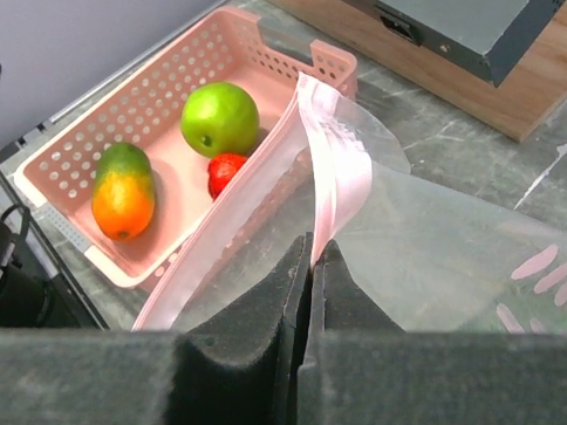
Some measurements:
Query: Say whether the surface at (33,98) is located less than 50 inches from the camera that shot this. Return JSON.
Result: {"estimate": true}
Query: From this vantage point, how far off is the surface at (67,297) (inches)? Return JSON.
Result: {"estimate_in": 20.4}
Query: What's the as-the-crow-flies distance from the surface at (33,98) to the surface at (59,196) (inches)? Return JSON.
Result: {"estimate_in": 9.1}
Query: The surface at (315,33) is how far from the camera (inches)? Return JSON.
Result: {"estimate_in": 25.4}
Query: I'd like the distance from the camera to the surface at (59,196). Measure in inches. Return JSON.
Result: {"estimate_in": 21.7}
Query: Estimate depth: the surface at (319,241). Measure in inches. Return JSON.
Result: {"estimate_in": 5.0}
